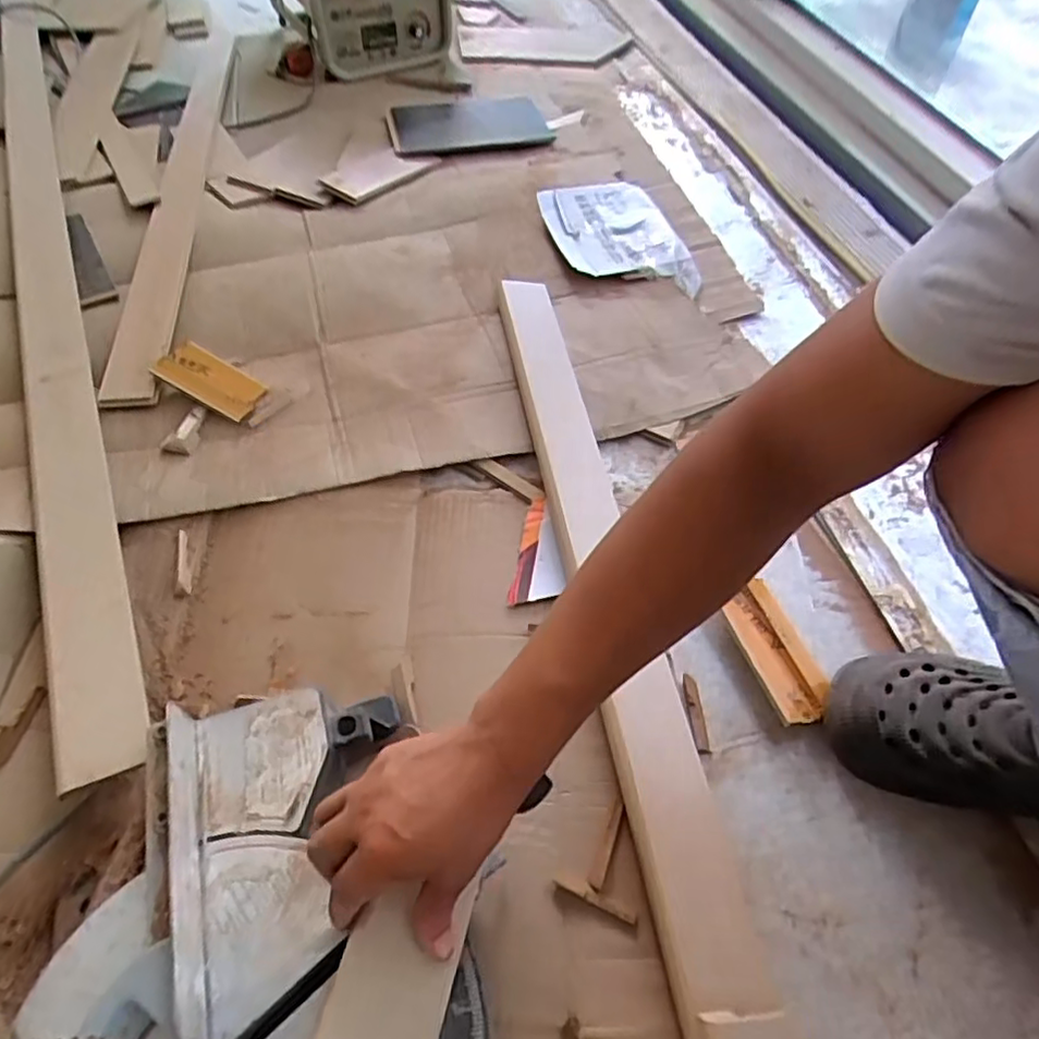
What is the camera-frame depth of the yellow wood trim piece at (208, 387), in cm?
78.7
